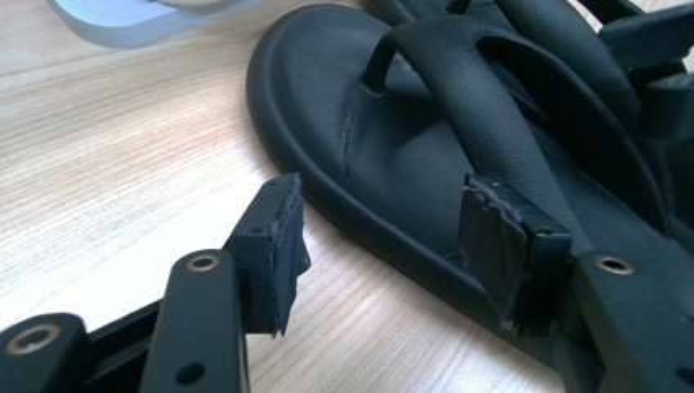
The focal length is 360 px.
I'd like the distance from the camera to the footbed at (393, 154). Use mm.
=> 166 millimetres.
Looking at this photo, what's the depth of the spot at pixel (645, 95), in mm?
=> 136 millimetres.
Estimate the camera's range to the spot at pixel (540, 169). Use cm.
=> 11.6 centimetres.
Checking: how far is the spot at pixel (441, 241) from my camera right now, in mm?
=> 149 millimetres.
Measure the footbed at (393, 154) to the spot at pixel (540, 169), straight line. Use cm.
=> 6.6 centimetres.
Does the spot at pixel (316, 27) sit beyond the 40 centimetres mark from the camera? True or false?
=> False.
